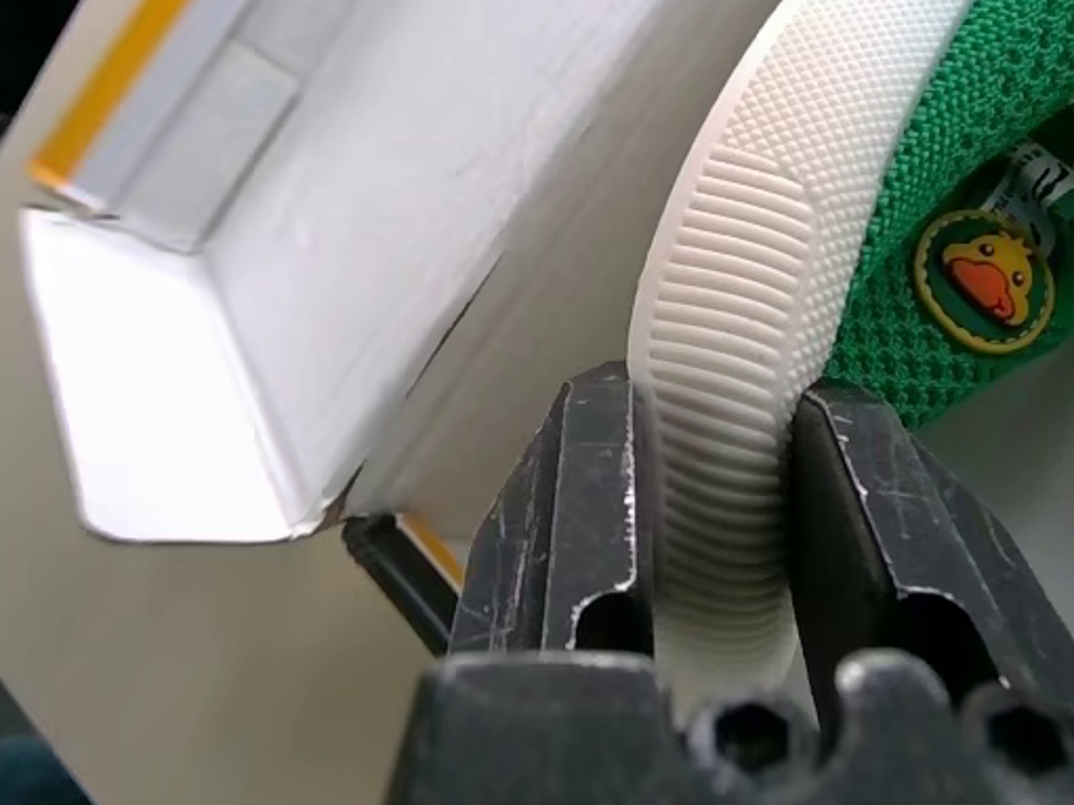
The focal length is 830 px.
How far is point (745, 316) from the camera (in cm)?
8.6
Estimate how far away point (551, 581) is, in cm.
6.2
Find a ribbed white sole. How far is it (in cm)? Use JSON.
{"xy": [757, 240], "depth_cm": 8.8}
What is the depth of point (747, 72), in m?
0.094
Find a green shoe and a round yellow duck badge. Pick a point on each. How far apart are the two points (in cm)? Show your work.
Green shoe: pixel (1024, 36), depth ~ 11.1 cm
Round yellow duck badge: pixel (986, 286), depth ~ 13.5 cm
Offset in the image plane ~ 3.2 cm
Depth offset = 13.5 - 11.1 = 2.4 cm
Straight-line distance = sqrt(offset in the image plane**2 + depth offset**2) = sqrt(3.2**2 + 2.4**2) = 4.0 cm
